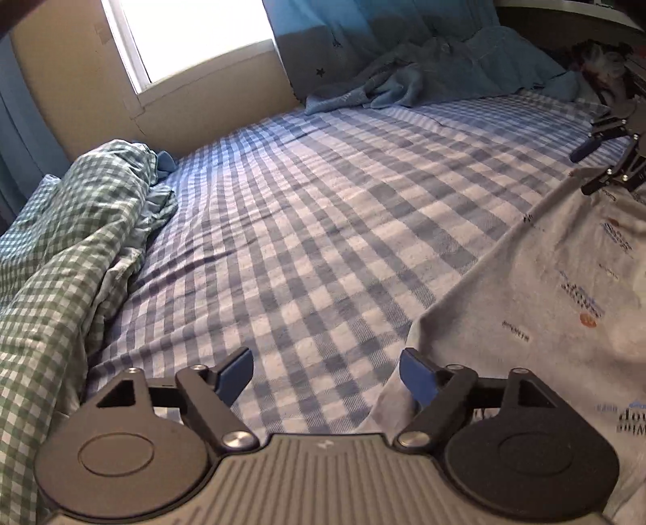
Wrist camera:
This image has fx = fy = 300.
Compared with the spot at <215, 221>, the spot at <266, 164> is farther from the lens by 12.4 centimeters.
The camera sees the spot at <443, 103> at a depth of 64.0 centimeters.
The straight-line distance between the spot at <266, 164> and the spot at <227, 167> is 12.3 centimeters.
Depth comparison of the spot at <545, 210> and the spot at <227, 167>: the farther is the spot at <227, 167>.
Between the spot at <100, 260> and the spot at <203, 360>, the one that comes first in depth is the spot at <203, 360>.
